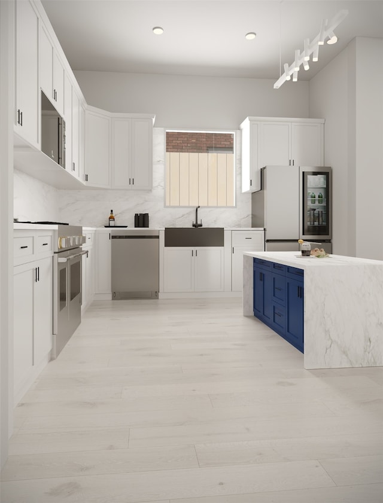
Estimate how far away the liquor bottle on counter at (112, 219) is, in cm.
536.7
